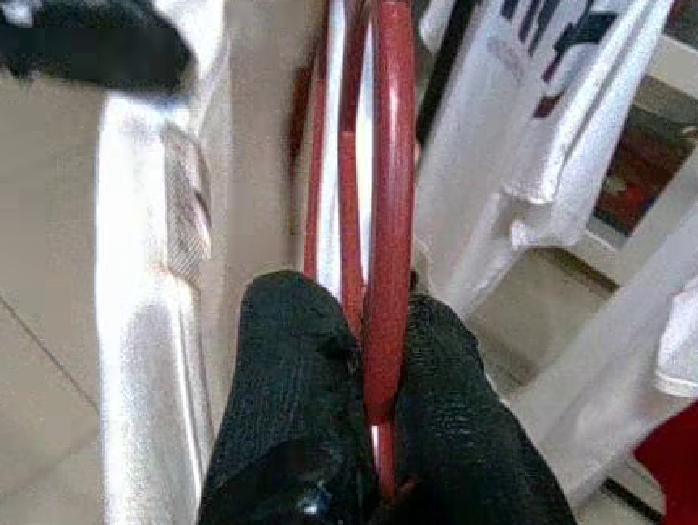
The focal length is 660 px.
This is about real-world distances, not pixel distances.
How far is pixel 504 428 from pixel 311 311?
26mm

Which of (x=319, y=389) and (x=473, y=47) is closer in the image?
(x=319, y=389)

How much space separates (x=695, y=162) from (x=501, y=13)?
563 mm

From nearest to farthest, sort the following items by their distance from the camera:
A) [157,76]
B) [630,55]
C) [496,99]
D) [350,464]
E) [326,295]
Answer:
1. [350,464]
2. [326,295]
3. [157,76]
4. [630,55]
5. [496,99]

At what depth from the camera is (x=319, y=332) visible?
7.6cm

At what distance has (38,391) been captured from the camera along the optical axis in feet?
2.984

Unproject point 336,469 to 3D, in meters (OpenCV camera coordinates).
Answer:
(-0.001, 0.019, 0.060)

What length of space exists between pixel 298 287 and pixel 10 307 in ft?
3.430

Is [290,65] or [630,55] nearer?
[290,65]

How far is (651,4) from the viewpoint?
473 millimetres

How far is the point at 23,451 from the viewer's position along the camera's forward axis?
85.6cm

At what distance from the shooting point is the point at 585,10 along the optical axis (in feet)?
1.801

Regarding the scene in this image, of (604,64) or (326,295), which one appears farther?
(604,64)

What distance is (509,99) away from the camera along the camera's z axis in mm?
672

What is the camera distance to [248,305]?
85mm

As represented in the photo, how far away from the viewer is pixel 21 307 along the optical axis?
0.992 m

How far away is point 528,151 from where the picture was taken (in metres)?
0.594

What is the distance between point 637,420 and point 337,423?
699 mm

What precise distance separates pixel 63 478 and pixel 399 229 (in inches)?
35.94

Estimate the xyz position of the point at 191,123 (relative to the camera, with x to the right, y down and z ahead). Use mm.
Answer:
(-41, -36, 165)

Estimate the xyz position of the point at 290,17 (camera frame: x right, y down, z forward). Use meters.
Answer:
(-0.016, -0.068, 0.179)

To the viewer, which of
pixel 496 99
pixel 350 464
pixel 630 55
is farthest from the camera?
pixel 496 99

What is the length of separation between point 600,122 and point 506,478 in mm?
505
